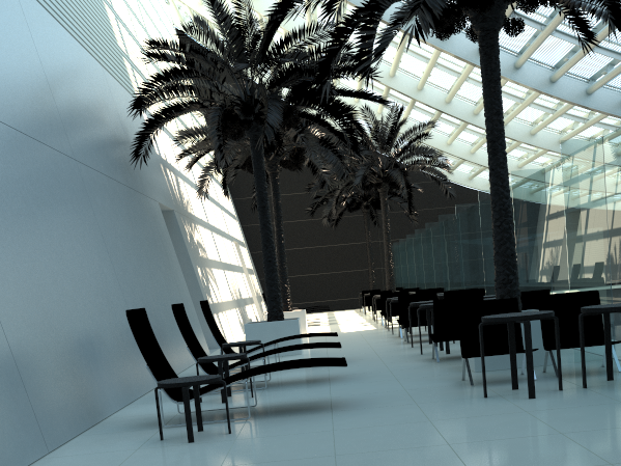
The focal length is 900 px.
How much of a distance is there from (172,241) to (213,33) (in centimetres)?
627

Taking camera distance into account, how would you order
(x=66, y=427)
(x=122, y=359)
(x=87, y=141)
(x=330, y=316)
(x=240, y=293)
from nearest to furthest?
(x=66, y=427) < (x=122, y=359) < (x=87, y=141) < (x=240, y=293) < (x=330, y=316)

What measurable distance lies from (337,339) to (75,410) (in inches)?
450

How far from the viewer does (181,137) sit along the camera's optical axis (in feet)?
73.6

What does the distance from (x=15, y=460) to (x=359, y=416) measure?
2962 mm

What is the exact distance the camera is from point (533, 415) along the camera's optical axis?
719 cm

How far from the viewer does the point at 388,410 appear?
8.29m

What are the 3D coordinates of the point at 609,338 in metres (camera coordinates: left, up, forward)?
(-2.99, -1.04, 8.88)

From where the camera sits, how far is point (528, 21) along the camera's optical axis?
2032 centimetres

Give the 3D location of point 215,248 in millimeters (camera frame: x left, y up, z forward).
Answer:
(2806, -497, 27195)

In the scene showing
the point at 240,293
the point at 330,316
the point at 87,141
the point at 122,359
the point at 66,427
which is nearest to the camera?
the point at 66,427

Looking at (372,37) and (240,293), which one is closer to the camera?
(372,37)

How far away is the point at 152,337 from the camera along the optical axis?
30.7ft

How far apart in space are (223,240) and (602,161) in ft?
68.7

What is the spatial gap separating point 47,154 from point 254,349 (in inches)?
173

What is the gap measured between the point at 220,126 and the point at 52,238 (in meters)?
5.74

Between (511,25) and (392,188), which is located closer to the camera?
(511,25)

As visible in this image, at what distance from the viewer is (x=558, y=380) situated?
9272mm

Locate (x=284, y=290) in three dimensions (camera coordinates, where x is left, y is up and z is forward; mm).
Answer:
(651, -1438, 22852)

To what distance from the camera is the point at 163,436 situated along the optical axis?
26.4 ft

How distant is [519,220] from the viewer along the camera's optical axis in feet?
44.9

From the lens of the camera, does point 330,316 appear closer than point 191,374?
No

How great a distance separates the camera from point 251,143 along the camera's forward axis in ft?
56.7
